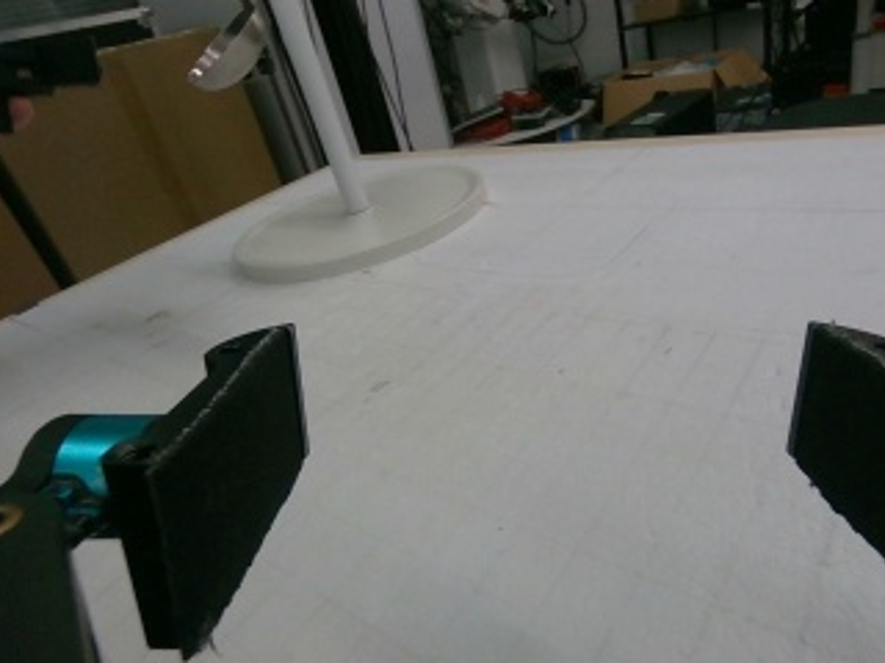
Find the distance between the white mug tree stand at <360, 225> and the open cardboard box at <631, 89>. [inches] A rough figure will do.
97 inches.
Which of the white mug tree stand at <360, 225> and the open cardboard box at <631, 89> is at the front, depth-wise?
The white mug tree stand.
